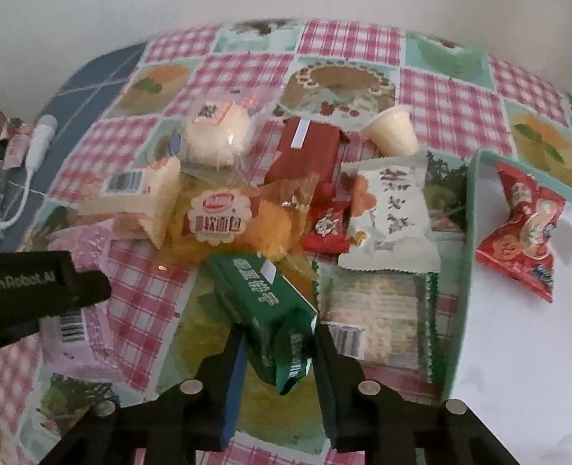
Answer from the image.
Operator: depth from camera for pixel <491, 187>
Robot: 0.193 m
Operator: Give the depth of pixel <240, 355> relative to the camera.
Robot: 0.095 m
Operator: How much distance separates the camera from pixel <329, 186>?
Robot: 0.194 m
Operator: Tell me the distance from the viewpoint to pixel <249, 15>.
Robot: 0.375 m
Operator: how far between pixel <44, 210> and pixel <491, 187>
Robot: 0.455 m
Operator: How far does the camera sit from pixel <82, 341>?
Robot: 0.114 m
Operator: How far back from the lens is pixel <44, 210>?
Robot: 0.258 m
